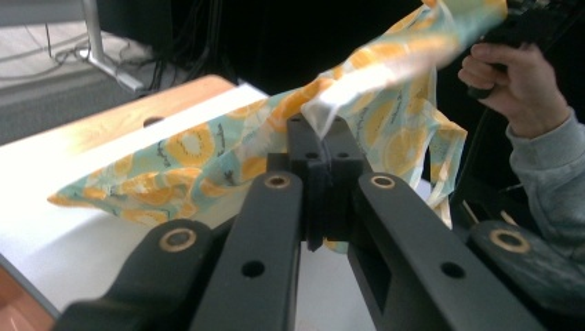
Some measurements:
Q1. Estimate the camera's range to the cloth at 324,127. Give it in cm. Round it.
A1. 11 cm

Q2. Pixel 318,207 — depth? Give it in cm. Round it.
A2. 9 cm

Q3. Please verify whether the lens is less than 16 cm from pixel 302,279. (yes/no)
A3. no

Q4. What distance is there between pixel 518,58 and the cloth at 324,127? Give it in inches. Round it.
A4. 13 in

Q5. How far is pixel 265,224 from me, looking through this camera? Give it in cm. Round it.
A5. 7 cm

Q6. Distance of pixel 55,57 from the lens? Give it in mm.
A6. 1688 mm

